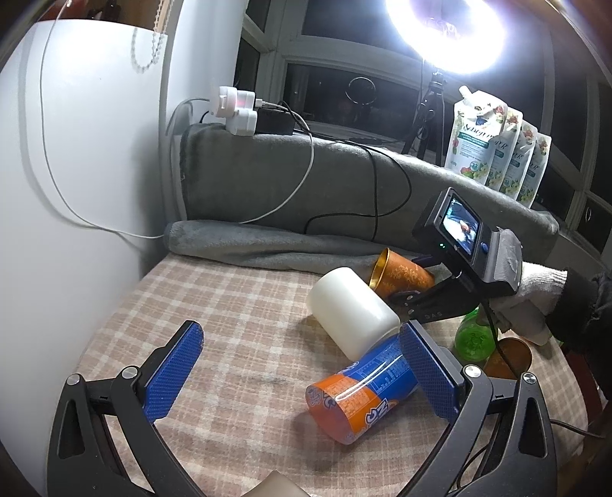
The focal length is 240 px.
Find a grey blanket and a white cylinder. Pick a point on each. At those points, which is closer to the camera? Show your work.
Grey blanket: at (247, 246), depth ~ 34.4 cm
White cylinder: at (347, 307), depth ~ 23.1 cm
Depths: 23.1 < 34.4
Answer: white cylinder
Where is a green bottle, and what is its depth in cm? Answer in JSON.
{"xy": [474, 344], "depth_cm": 22.8}
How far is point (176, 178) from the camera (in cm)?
34.5
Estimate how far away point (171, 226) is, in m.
0.334
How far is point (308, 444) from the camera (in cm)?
15.6
